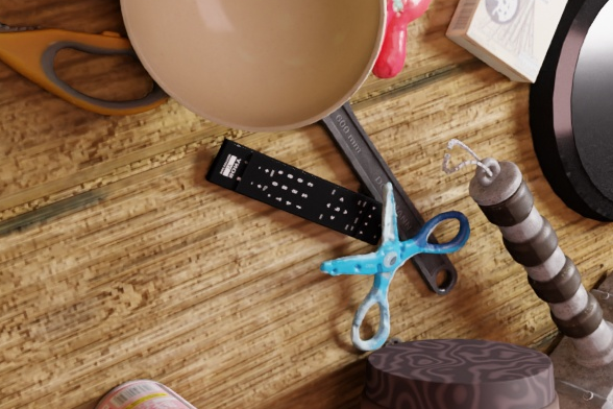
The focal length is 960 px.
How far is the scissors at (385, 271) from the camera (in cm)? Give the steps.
Edges: (460, 212), (352, 344)
Real size parallel to the image plane ≈ 12.3 cm
Size in pixels = √((460 - 352)² + (344 - 212)²) = 171 px
Depth = focal length · real size / size in pixels = 960 · 12.3 / 171 = 69.1 cm
